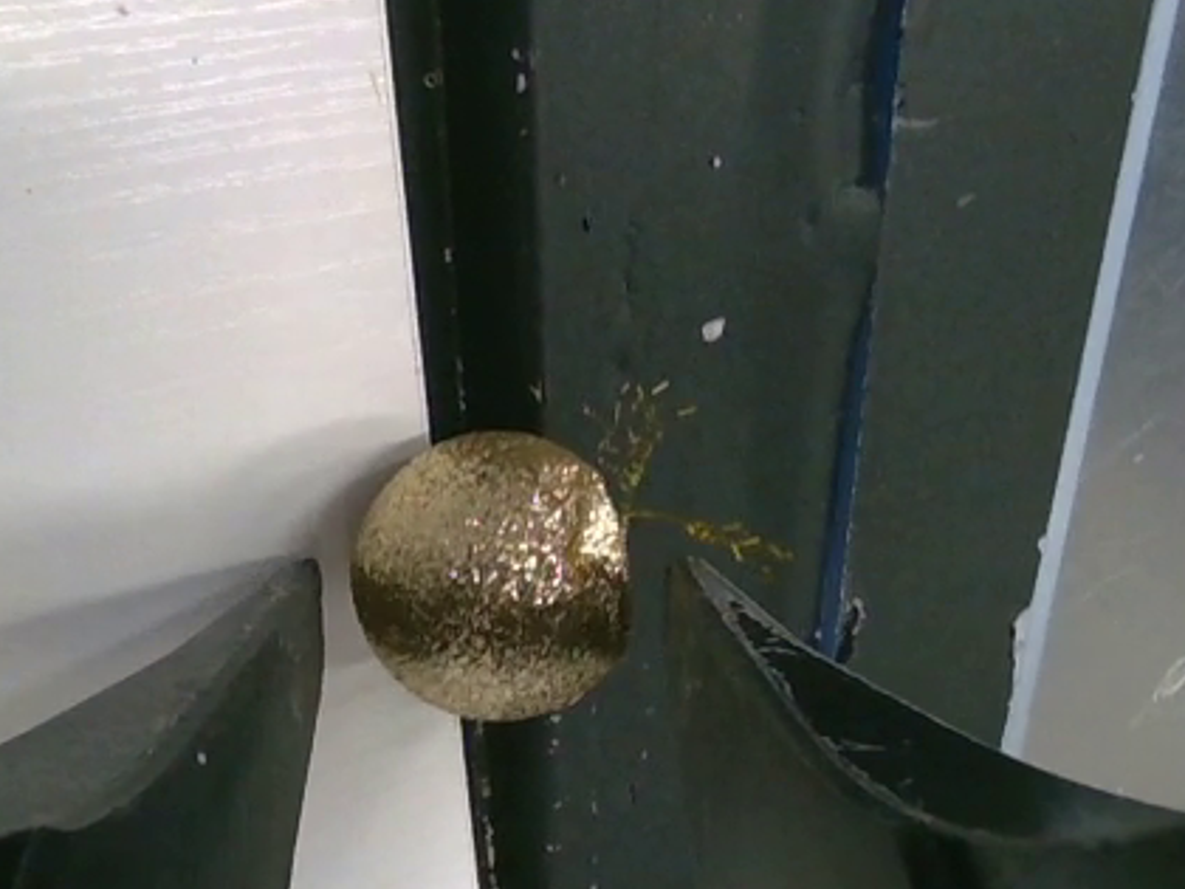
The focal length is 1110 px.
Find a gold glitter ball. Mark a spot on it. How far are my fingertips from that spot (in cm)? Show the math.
Where the fingertips would meet: pixel (489, 583), depth ≈ 14.9 cm
Gold glitter ball: pixel (489, 543), depth ≈ 13.9 cm
Forward = object depth − fingertip depth = 13.9 − 14.9 = -1.0 cm
Right of the fingertips ≈ 0.0 cm
Down from the fingertips ≈ -0.6 cm
Straight-line distance = √(forward² + right² + down²) = √((-1.0)² + 0.0² + (-0.6)²) = 1.2 cm
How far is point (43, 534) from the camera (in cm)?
13.3
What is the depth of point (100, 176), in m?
0.121
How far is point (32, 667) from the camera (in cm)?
13.9
